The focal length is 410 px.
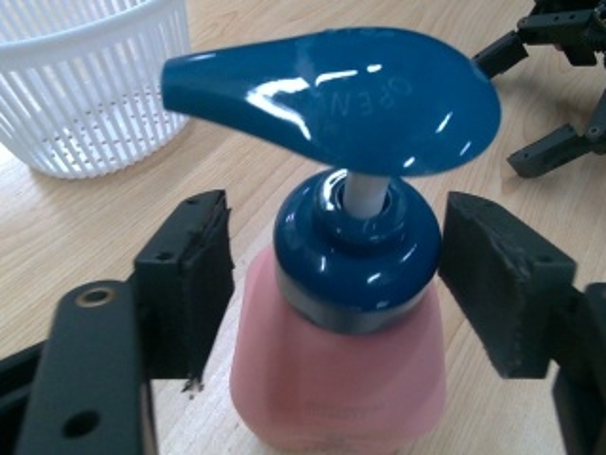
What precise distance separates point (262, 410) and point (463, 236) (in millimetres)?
76

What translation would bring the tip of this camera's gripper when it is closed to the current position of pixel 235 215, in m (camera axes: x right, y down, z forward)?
(-0.053, -0.009, 0.139)

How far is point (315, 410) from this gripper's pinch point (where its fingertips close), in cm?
5.0

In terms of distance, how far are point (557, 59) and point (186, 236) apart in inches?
15.10

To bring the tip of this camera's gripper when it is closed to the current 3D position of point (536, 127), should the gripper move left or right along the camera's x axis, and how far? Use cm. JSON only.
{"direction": "right", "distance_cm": 16.0}

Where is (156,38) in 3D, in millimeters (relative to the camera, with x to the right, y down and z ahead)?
(-79, -102, 223)

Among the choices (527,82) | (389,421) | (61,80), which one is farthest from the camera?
(527,82)

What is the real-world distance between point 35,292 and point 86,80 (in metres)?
0.12

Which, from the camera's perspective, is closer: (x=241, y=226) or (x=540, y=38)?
(x=241, y=226)

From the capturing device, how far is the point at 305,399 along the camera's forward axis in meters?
0.11

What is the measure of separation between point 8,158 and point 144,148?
9.7 centimetres

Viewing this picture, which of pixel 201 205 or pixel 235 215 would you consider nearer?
pixel 201 205

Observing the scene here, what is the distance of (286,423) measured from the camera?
0.392 ft

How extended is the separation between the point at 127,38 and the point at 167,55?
0.096ft

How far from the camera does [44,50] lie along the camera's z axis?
0.623ft

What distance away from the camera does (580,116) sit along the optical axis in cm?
30.4

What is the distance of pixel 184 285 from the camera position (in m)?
0.08

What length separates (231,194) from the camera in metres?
0.26

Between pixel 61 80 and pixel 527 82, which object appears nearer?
pixel 61 80

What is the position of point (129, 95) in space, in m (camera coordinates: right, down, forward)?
(-0.097, -0.074, 0.232)

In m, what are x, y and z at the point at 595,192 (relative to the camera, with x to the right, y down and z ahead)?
(0.191, -0.023, 0.263)

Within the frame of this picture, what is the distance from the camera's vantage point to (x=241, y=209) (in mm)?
253

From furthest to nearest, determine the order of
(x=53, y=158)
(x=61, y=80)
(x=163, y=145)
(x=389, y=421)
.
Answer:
1. (x=163, y=145)
2. (x=53, y=158)
3. (x=61, y=80)
4. (x=389, y=421)

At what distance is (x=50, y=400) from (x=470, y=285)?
82mm

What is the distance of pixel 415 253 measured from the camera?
0.09 m

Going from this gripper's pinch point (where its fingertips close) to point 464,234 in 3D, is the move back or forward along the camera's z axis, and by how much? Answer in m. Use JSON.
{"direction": "back", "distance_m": 0.017}

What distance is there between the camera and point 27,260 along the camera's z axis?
9.18 inches
